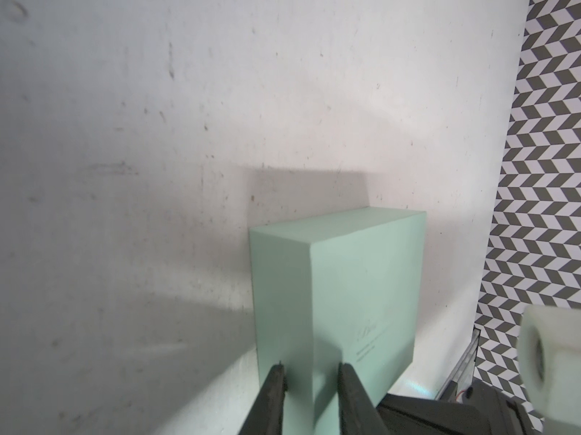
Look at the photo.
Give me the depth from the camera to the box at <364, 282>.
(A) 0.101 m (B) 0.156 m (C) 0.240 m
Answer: (A)
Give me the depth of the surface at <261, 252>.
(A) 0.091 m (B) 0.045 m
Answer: (A)
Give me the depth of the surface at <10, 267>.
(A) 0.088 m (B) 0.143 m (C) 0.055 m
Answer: (C)
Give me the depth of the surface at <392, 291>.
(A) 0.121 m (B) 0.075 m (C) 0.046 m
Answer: (A)
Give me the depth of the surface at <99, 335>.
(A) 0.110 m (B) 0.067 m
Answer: (B)
